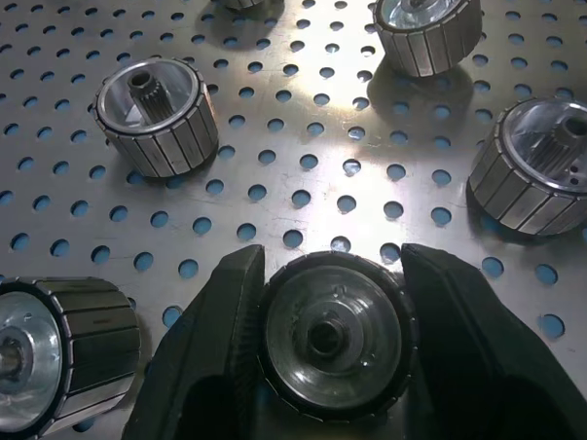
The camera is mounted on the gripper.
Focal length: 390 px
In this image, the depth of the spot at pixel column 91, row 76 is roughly 6.4 inches.
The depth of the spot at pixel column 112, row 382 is 3.6 inches.
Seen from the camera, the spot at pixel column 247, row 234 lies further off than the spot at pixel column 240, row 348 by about 2.0 inches.
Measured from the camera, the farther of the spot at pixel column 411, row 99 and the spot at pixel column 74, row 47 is the spot at pixel column 74, row 47.
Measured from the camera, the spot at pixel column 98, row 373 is 3.4 inches away.
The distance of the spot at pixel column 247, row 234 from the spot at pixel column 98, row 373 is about 2.2 inches.
